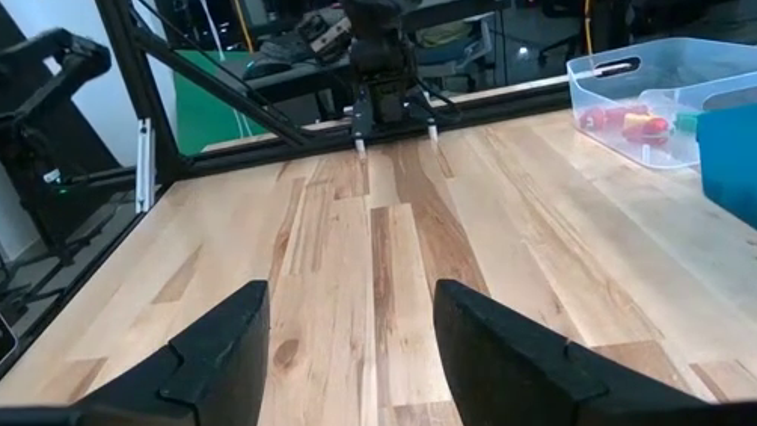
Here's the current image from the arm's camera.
How far is the blue bin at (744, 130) from the end of the gripper fingers, in millimetres? Return JSON. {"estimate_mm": 395}
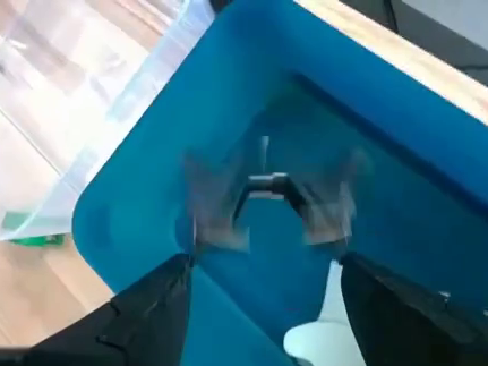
How far is the blue bin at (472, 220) from the end of the gripper fingers, in millimetres? Return JSON. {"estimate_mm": 100}
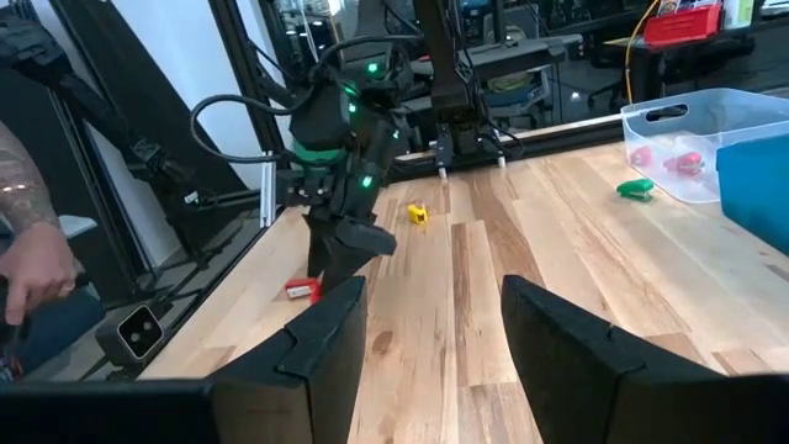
How far is the blue bin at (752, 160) from the end of the gripper fingers, in millimetres? Return JSON. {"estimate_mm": 399}
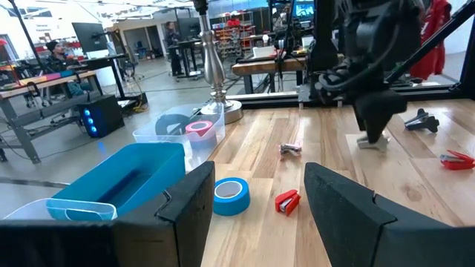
How far is the blue tape roll at (231, 202) from the end of the gripper fingers, in millimetres? Return JSON. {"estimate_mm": 250}
